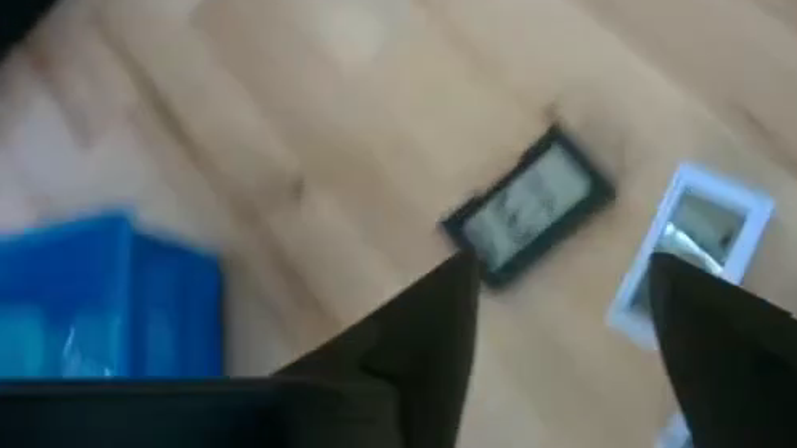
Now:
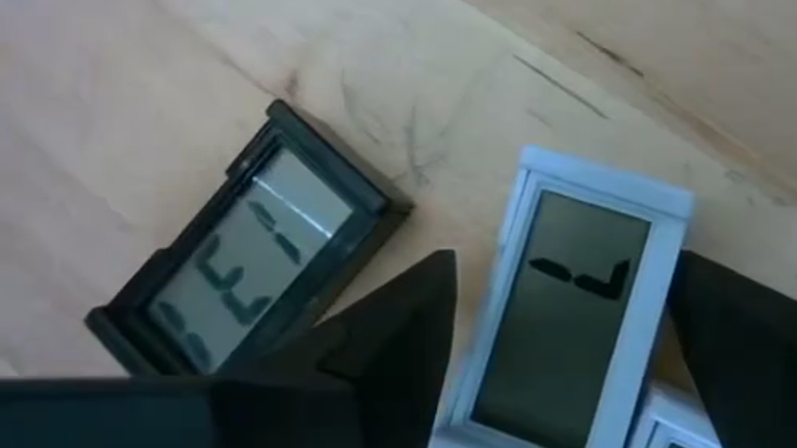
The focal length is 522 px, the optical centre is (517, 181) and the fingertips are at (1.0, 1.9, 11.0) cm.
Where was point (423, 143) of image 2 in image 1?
[628, 153]
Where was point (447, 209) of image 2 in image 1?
[635, 194]
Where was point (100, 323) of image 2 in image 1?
[441, 229]
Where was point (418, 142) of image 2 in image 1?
[626, 152]
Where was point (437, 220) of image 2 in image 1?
[629, 200]
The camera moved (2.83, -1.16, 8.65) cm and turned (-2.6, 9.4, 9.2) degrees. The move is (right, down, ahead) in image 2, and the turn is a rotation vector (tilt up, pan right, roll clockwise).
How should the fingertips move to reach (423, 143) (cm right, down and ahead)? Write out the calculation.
In image 1: (628, 153)
Lens distortion: small
With the camera's turn undone = (628, 153) rotated by (2.6, -9.4, -9.2) degrees = (534, 120)
Parallax in x = 534 - 423 = 111 px
Pixels from centre = 534 - 517 = 17 px
Depth = (focal length * move right - pixels from centre * move ahead) / parallax = (522 * 2.83 - 17 * 8.65) / 111 = (1477.26 - 147.05) / 111 = 1330.21 / 111 = 12.0 cm
Right of the camera = (x - centre x) * depth / focal length = (423 - 517) * 12.0 / 522 = -2.2 cm
Down from the camera = (y - centre y) * depth / focal length = (143 - 181) * 12.0 / 522 = -0.9 cm
Offset = (right, down, depth) - fingertips = (-2.2, -0.9, 12.0) - (1.0, 1.9, 11.0) = (-3.2, -2.8, 1.0) cm
Would closing now pinch that exact spot? no
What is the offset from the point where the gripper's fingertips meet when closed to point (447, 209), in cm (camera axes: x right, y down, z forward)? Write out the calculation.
In image 1: (635, 194)
Lens distortion: small
With the camera's turn undone = (635, 194) rotated by (2.6, -9.4, -9.2) degrees = (546, 158)
Parallax in x = 546 - 447 = 99 px
Pixels from centre = 546 - 517 = 29 px
Depth = (focal length * move right - pixels from centre * move ahead) / parallax = (522 * 2.83 - 29 * 8.65) / 99 = (1477.26 - 250.85) / 99 = 1226.41 / 99 = 12.4 cm
Right of the camera = (x - centre x) * depth / focal length = (447 - 517) * 12.4 / 522 = -1.7 cm
Down from the camera = (y - centre y) * depth / focal length = (209 - 181) * 12.4 / 522 = 0.7 cm
Offset = (right, down, depth) - fingertips = (-1.7, 0.7, 12.4) - (1.0, 1.9, 11.0) = (-2.7, -1.2, 1.4) cm
Would closing now pinch that exact spot? no
